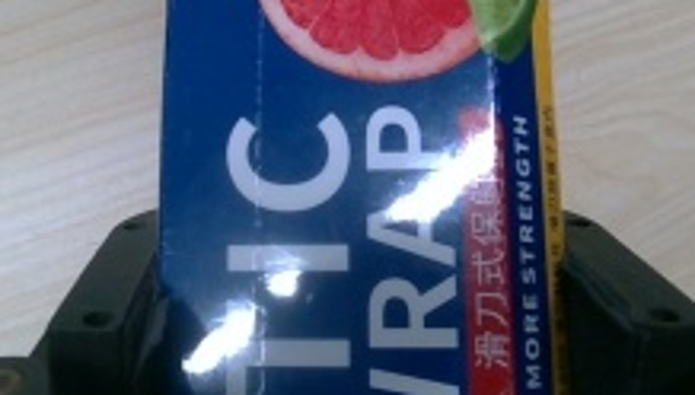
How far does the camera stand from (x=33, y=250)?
0.680ft

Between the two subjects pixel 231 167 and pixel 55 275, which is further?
pixel 55 275

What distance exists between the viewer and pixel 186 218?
8.3 cm

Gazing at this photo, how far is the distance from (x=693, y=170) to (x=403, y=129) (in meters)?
0.207

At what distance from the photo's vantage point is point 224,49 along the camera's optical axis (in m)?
0.087

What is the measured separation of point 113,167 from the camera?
0.215m

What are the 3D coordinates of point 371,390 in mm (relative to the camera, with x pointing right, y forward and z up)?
(3, 80, -22)

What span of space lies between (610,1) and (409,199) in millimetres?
207

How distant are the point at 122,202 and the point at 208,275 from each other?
0.144 m

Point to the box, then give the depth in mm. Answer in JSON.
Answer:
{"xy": [358, 227], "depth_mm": 84}

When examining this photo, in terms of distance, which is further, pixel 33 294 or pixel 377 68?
pixel 33 294

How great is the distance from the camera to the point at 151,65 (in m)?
0.222

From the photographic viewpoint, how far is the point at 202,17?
88 mm

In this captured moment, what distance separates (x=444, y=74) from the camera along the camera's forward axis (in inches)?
3.47

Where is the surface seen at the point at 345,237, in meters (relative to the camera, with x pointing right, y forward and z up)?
(0.000, 0.083, -0.005)

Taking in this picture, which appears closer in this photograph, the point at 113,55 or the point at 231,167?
the point at 231,167

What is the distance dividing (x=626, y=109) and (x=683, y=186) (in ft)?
0.111

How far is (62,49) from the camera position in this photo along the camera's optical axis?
0.216 metres
